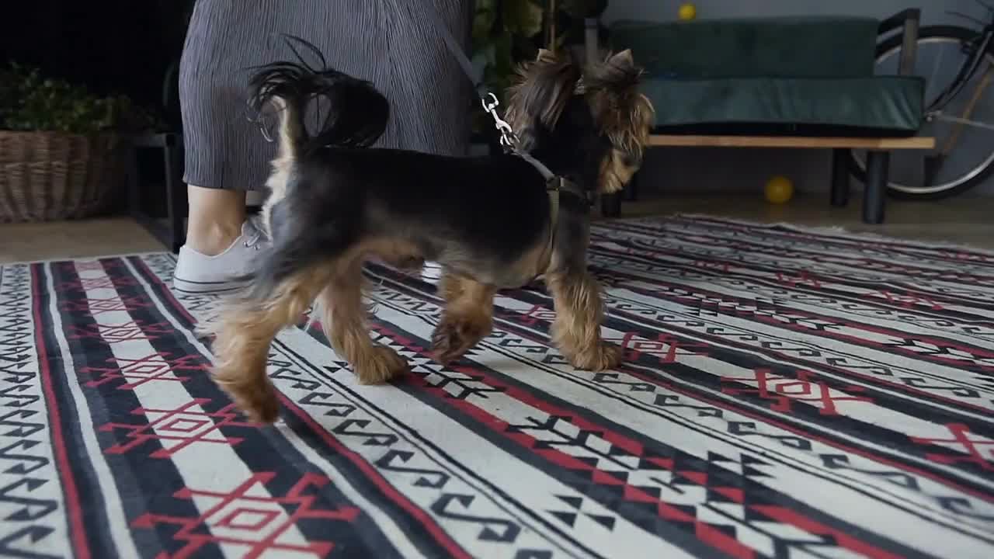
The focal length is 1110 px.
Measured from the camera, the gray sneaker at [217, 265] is 189.6 cm away.
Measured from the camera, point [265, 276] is 134.1 cm away.
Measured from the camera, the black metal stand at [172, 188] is 236.8 cm away.
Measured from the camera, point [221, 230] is 190.9 cm away.
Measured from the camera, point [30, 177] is 285.6 cm away.
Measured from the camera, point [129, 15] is 309.2 cm away.
